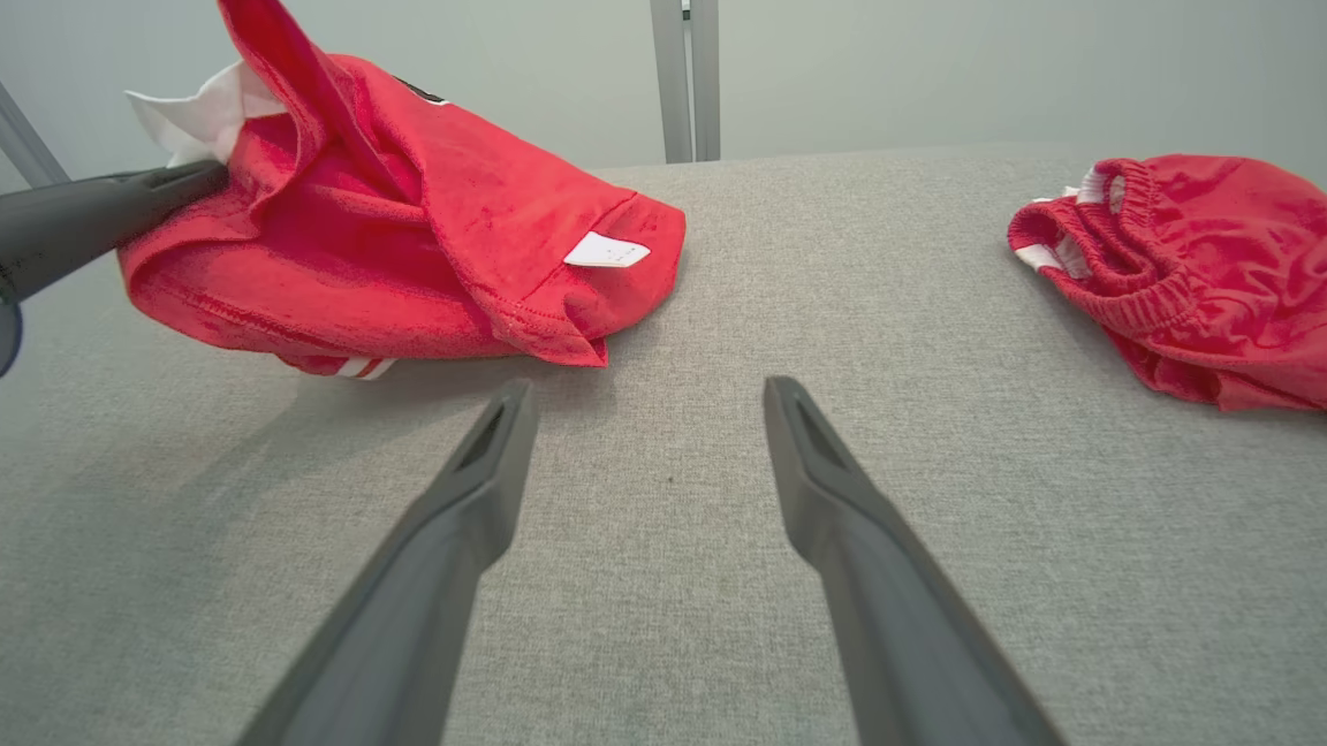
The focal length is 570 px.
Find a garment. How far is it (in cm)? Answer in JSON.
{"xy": [410, 237], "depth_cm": 23.4}
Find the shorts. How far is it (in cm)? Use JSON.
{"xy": [1216, 259], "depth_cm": 23.8}
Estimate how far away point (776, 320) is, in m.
0.282
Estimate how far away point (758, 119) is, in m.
0.722
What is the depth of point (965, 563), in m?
0.189
